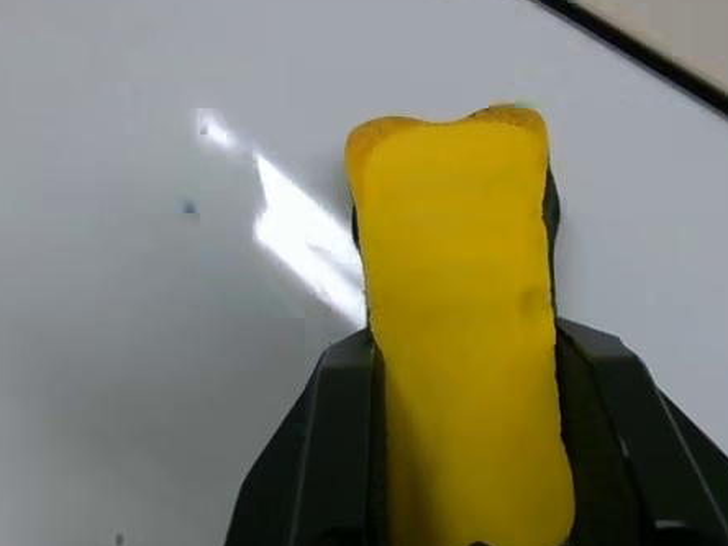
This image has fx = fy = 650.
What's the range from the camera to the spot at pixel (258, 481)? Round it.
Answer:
0.07 metres
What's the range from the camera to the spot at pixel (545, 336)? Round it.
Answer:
0.09 metres
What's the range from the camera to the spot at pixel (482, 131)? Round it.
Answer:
0.10 metres
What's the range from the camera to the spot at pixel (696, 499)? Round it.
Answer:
0.06 metres
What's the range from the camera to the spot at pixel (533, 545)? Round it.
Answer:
0.08 metres
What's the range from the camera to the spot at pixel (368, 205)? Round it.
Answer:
0.10 metres
